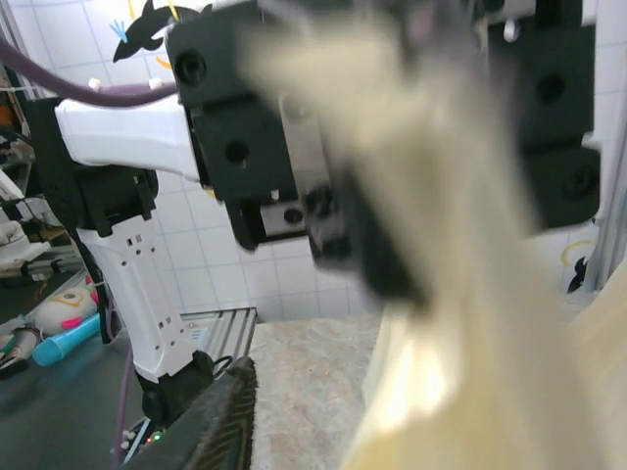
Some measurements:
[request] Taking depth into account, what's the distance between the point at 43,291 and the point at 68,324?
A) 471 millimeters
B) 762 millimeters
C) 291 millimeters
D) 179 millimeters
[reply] A)
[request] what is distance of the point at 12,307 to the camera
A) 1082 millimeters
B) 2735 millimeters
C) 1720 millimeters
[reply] A)
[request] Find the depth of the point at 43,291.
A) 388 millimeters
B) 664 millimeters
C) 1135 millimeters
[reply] C)
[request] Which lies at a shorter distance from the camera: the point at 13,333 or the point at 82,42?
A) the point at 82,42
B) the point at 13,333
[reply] A)
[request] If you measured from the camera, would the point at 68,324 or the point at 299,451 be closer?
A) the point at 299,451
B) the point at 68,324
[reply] A)
